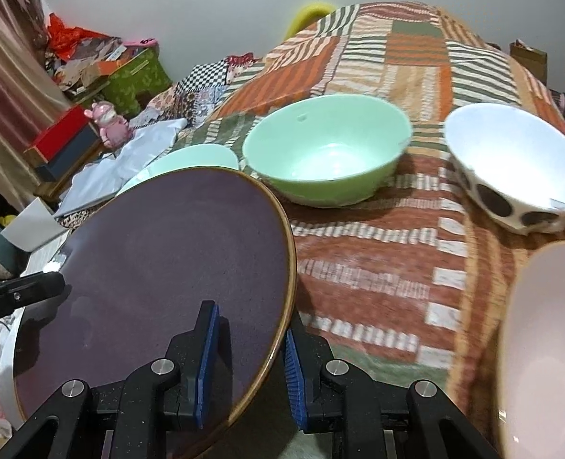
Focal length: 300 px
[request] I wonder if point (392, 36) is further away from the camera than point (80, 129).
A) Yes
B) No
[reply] B)
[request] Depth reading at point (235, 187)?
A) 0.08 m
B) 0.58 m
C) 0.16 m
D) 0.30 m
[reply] C)
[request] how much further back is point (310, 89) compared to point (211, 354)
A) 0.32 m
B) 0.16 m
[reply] A)
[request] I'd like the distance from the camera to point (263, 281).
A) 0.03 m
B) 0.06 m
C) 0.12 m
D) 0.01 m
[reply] C)
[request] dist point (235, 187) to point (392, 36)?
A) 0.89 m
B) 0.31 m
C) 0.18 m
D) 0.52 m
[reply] D)
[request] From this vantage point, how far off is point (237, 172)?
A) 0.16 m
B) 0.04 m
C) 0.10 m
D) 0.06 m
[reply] A)
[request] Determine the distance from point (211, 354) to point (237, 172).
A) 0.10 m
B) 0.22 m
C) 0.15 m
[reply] A)
